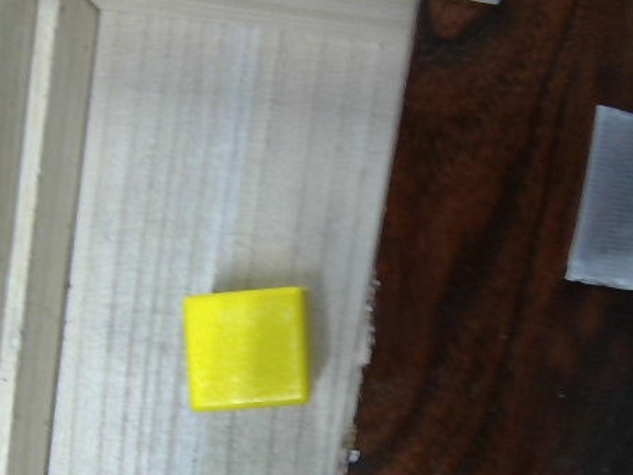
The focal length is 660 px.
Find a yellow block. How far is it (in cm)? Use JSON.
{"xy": [245, 335], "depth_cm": 26.3}
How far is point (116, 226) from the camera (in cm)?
31.0
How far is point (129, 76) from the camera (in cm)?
30.5
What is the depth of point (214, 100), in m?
0.306
